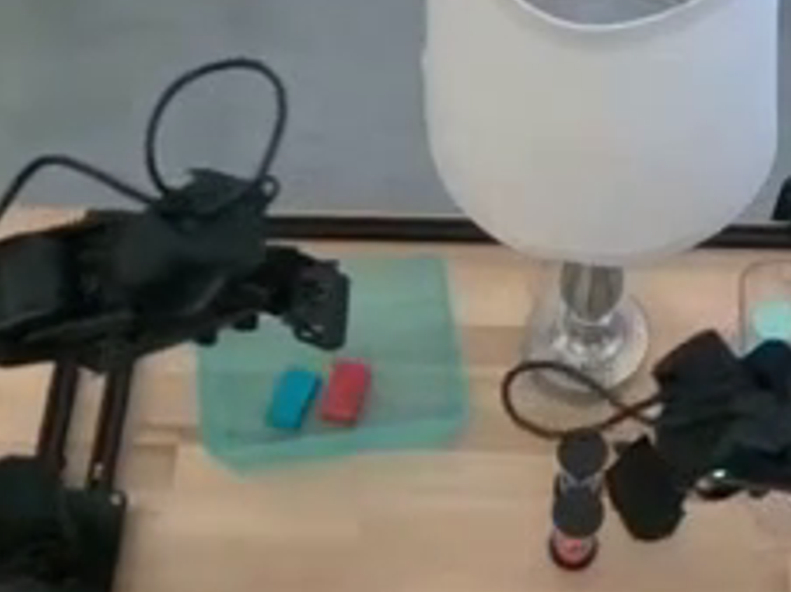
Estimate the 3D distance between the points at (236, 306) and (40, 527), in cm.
28.6
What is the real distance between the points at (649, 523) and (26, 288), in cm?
43.2
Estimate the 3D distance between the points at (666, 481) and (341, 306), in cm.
26.0
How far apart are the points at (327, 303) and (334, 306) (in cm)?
0.5
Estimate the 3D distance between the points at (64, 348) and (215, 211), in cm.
12.4
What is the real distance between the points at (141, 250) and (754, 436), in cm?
38.7
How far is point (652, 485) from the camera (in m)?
0.787
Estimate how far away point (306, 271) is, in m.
0.778
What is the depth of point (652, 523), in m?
0.790
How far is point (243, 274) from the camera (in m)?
0.785
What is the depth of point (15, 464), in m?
0.908
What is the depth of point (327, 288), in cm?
76.6
